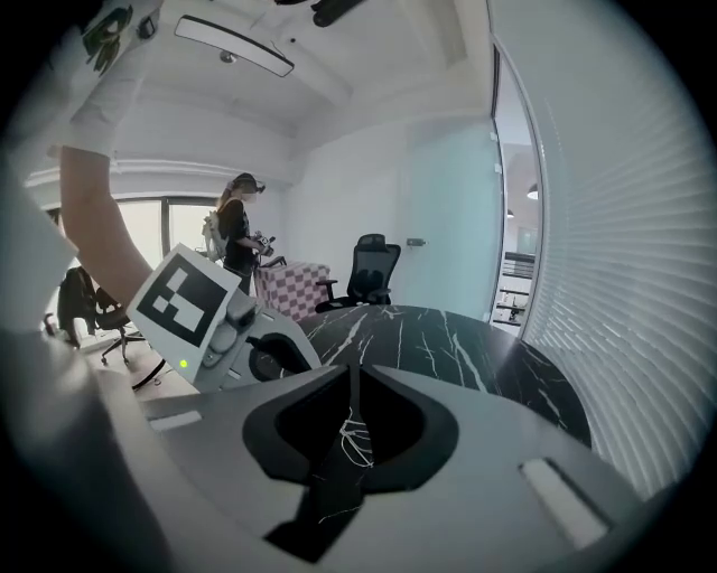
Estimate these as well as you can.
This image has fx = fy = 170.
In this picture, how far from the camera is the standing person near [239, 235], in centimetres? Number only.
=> 115.8
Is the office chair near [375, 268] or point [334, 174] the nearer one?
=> office chair near [375, 268]
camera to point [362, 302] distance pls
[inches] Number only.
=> 61.3
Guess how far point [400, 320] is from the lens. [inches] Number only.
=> 23.0
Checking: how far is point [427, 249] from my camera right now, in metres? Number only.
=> 1.616
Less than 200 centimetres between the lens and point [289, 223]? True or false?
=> False
